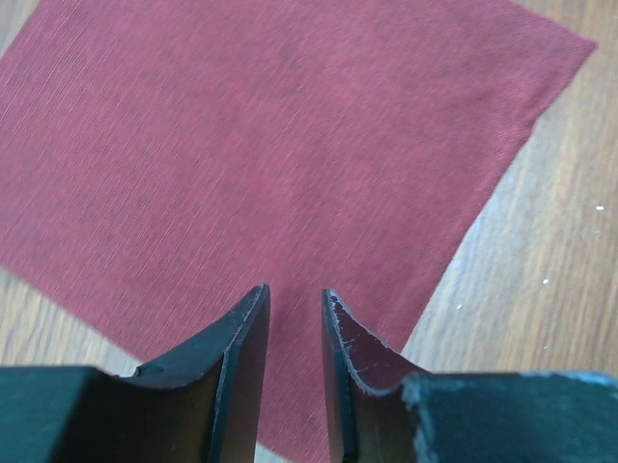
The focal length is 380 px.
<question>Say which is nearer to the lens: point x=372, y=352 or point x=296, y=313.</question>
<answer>Point x=372, y=352.</answer>
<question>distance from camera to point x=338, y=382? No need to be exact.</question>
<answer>63 millimetres.</answer>
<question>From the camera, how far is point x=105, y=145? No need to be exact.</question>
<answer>195 millimetres.</answer>
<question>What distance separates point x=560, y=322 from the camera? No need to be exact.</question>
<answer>198 millimetres.</answer>
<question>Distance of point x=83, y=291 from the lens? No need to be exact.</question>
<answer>193 millimetres.</answer>
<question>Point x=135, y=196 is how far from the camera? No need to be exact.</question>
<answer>195 millimetres.</answer>
